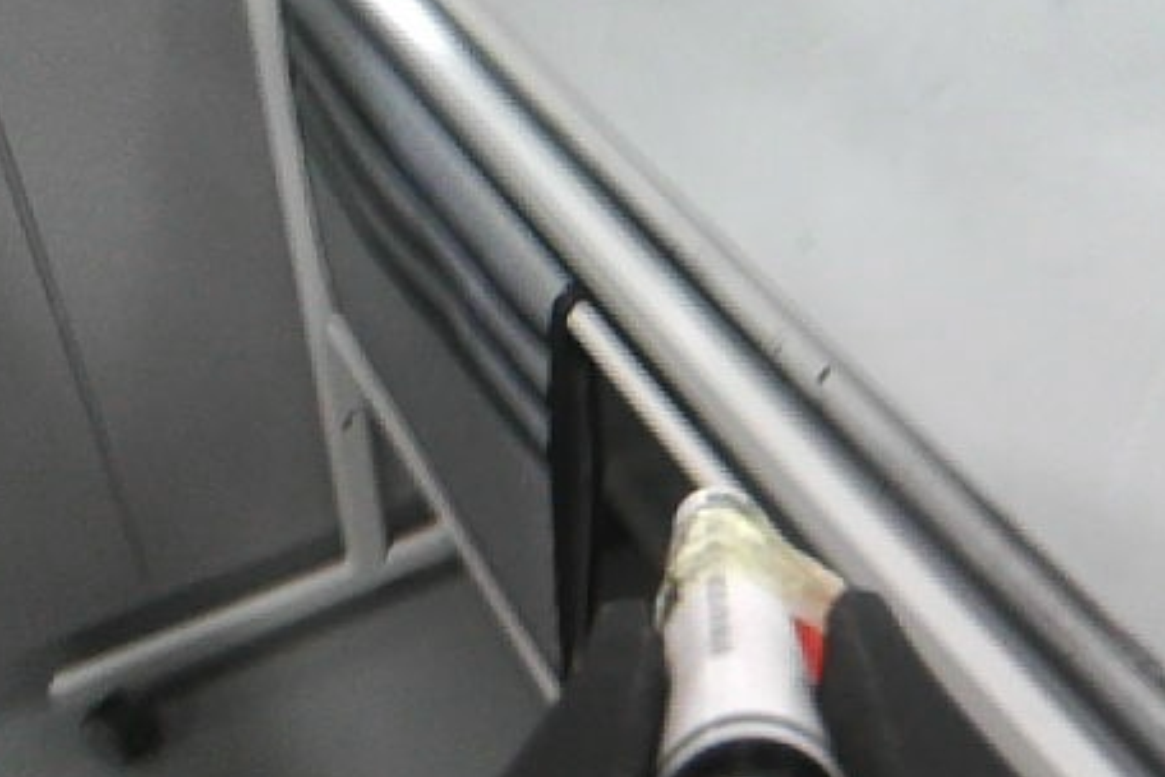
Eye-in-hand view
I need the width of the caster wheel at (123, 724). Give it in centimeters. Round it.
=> Approximately 7 cm.
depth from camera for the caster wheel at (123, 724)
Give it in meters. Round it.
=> Approximately 1.19 m.
